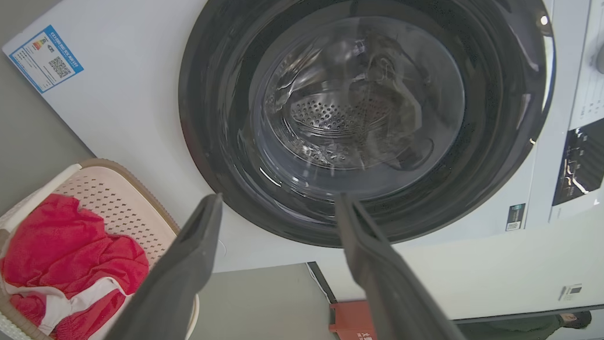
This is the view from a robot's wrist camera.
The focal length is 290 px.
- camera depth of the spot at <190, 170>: 53.1 centimeters
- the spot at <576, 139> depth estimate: 46.3 centimeters
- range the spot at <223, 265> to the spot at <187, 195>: 23.6 centimeters
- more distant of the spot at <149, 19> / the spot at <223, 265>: the spot at <223, 265>
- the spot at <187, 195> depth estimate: 56.5 centimeters
